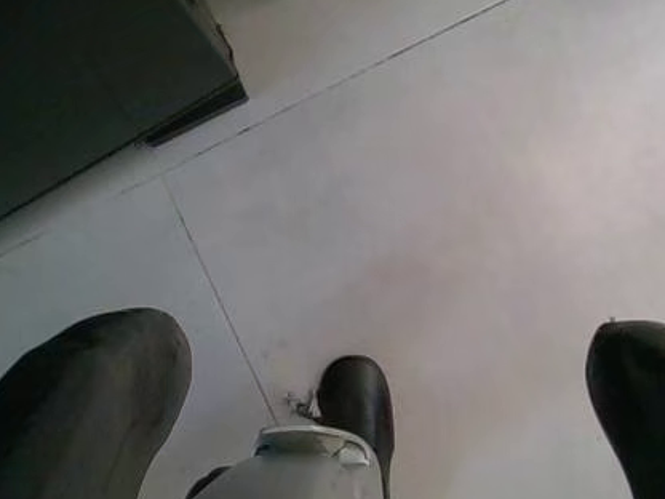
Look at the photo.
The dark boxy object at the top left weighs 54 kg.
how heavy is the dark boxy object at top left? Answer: 54 kg
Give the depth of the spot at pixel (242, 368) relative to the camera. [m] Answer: The spot at pixel (242, 368) has a depth from the camera of 0.648m.
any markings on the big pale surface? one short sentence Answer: Thin dark straight lines run across it.
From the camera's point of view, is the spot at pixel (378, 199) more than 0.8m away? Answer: no
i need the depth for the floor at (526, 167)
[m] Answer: Relative to the camera, the floor at (526, 167) sits at a depth of 0.626m.
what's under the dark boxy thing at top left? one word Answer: Floor
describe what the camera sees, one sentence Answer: A view down at a pale floor with thin dark seams, a dark boxy object at the top left, dark rounded shapes along the bottom and a light grey part at the bottom centre.
